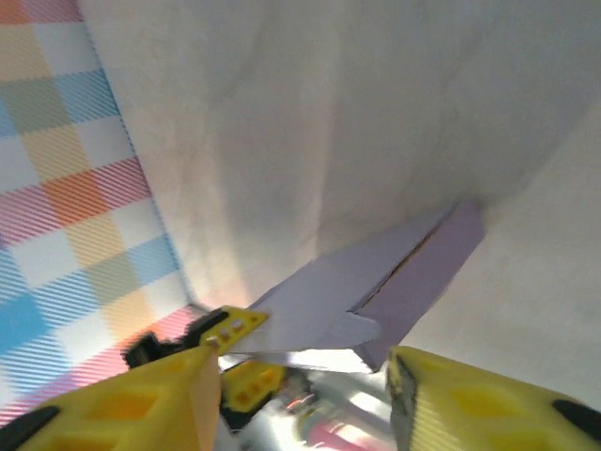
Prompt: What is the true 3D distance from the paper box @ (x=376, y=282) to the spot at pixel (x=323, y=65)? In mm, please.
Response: 190 millimeters.

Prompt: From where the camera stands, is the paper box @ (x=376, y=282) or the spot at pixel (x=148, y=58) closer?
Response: The paper box @ (x=376, y=282).

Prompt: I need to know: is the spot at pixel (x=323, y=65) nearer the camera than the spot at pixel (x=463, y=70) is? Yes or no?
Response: No.

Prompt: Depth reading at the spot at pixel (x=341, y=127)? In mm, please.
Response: 314 millimeters.

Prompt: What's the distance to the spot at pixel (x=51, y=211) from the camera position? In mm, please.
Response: 673 millimeters.

